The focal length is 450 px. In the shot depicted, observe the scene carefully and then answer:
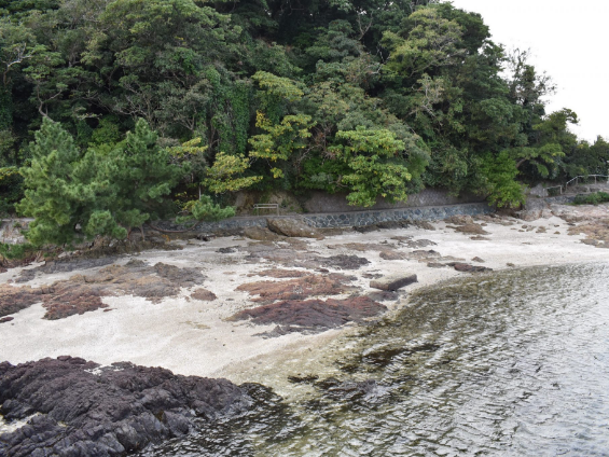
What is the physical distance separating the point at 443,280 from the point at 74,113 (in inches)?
825

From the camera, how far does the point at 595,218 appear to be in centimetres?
3022

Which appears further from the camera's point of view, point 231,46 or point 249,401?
point 231,46

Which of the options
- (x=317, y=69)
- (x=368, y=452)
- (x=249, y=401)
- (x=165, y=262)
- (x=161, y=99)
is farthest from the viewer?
(x=317, y=69)

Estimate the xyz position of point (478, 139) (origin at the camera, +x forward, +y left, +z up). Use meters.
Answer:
(33.17, -12.95, 6.64)

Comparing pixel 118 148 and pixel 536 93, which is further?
pixel 536 93

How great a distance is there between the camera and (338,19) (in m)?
34.3

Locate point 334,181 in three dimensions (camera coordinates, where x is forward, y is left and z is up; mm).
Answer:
(27552, -1864, 2894)

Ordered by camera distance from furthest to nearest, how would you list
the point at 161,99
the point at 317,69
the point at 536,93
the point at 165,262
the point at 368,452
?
the point at 536,93, the point at 317,69, the point at 161,99, the point at 165,262, the point at 368,452

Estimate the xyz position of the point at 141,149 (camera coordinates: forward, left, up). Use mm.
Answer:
(18467, 6680, 3254)

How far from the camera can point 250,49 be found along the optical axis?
29.9 m

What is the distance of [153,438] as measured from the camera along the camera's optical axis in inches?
294

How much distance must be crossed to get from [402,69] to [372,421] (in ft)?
95.9

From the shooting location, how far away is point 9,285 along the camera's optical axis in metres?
14.7

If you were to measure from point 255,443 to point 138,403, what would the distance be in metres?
2.27

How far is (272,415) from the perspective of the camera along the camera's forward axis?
8.10 metres

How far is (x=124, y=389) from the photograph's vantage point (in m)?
8.48

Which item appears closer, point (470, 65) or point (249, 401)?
point (249, 401)

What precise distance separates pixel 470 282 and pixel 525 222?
1686 cm

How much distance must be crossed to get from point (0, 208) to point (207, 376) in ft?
63.5

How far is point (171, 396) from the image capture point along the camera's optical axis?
8.37m

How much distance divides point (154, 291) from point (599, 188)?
41849 mm

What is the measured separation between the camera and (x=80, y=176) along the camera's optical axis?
56.2 feet
